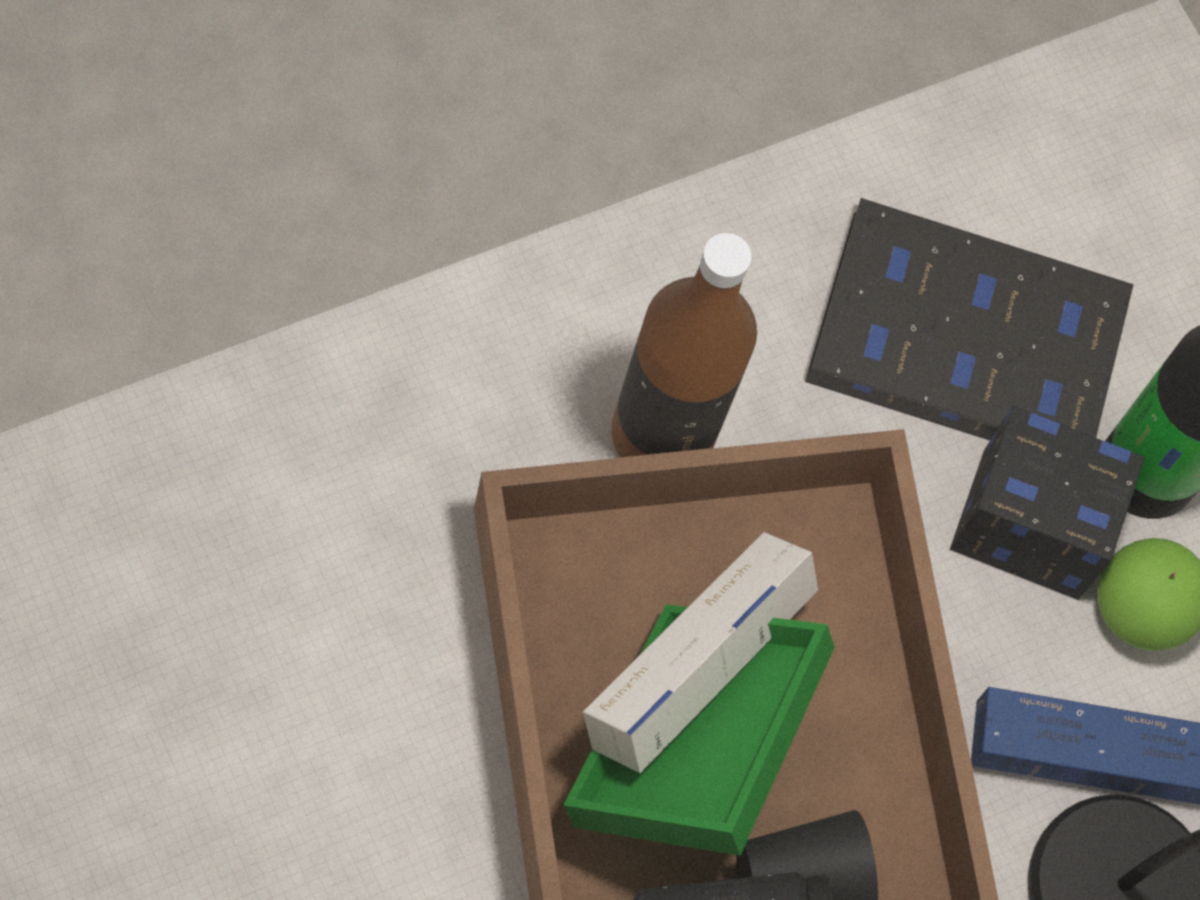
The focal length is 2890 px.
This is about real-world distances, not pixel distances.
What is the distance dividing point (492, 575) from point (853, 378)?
313 millimetres

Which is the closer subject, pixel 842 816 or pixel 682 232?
pixel 842 816

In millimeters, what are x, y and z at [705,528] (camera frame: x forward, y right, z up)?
(2063, 75, -56)

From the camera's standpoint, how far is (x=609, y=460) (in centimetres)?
199.6

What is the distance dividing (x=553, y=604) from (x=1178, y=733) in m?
0.444

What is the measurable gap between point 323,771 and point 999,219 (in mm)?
663

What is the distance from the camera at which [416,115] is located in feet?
9.586

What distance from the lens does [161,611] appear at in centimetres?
199.9

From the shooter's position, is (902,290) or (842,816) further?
(902,290)

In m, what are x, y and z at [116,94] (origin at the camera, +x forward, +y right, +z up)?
(2.892, -0.483, 0.355)

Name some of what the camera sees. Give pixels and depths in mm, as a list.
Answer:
- bottle (688, 357): 1891 mm
- book (966, 327): 2119 mm

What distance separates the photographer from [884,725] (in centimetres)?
202.5

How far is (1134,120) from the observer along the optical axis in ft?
7.312

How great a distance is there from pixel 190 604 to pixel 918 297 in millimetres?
574

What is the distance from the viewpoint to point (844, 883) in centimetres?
190.5

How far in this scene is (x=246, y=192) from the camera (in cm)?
286.9

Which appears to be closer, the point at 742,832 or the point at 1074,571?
the point at 742,832

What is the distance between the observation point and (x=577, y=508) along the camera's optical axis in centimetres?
204.7
